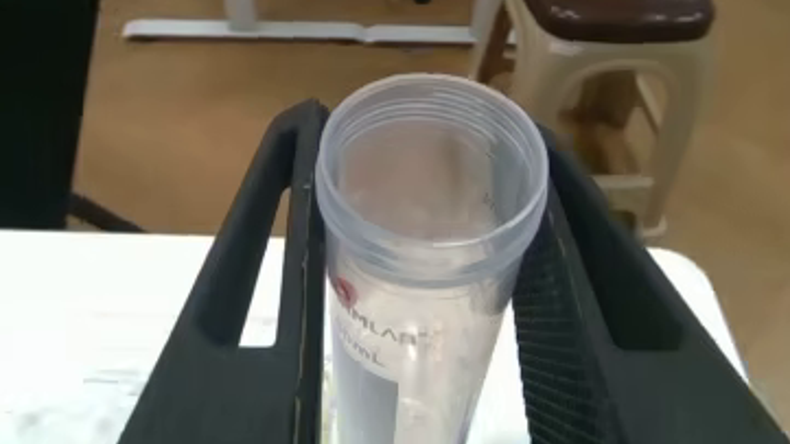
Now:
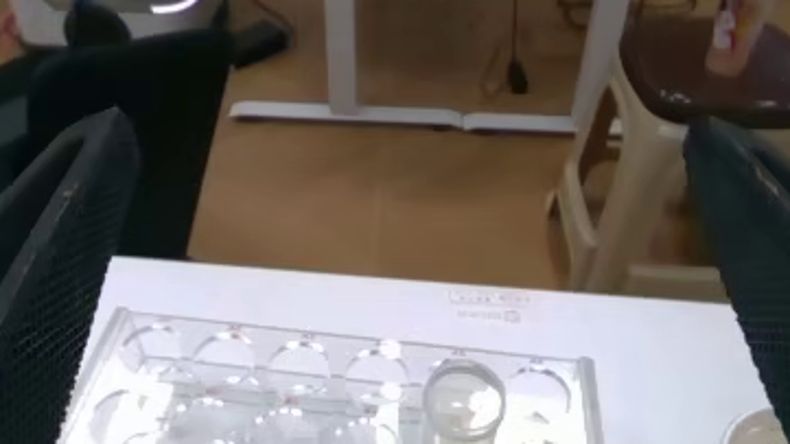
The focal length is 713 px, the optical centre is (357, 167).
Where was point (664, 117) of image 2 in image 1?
[554, 33]
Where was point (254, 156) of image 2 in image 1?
[150, 78]
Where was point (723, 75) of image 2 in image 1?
out of view
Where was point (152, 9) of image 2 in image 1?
out of view
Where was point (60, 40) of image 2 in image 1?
out of view
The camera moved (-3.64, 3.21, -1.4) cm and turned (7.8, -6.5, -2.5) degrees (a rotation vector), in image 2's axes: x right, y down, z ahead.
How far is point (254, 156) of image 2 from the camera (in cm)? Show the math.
Same point in image 1: (150, 78)
Lens distortion: small
Without the rotation = (150, 78) rotated by (-7.8, 6.5, 2.5) degrees = (238, 170)
Shift in x = 238 - 254 = -16 px
Pixels from centre = 238 - 357 = -119 px
Depth = (focal length * move right - pixels from centre * move ahead) / shift = (713 * (-3.64) - (-119) * (-1.4)) / (-16) = (-2595.32 - 166.6) / (-16) = -2761.92 / (-16) = 172.6 cm
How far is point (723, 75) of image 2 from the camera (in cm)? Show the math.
Same point in image 1: out of view, so can't triangulate
Estimated depth ≈ 109.2 cm
